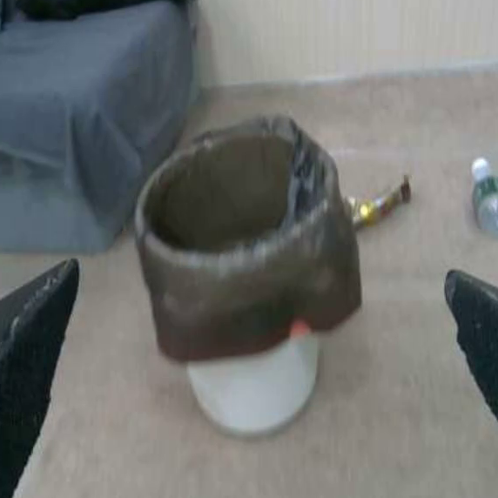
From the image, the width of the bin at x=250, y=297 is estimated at 25.1 cm.
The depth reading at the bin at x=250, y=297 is 48.0 cm.
